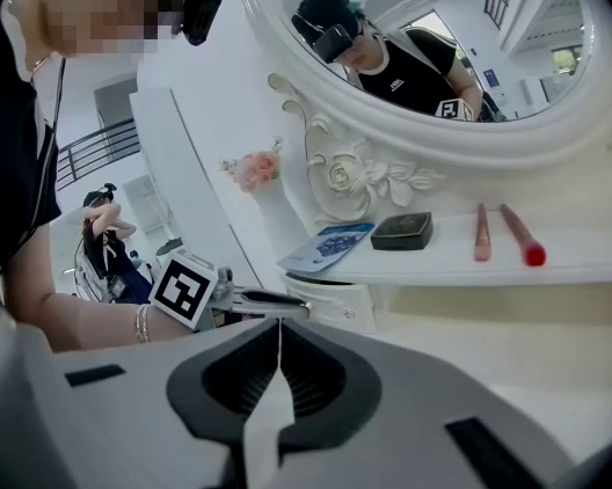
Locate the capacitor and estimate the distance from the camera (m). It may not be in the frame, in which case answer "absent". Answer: absent
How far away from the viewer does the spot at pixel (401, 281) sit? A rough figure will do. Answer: 0.16 metres
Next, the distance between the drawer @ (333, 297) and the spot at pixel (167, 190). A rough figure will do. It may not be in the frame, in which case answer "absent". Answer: 0.93 metres
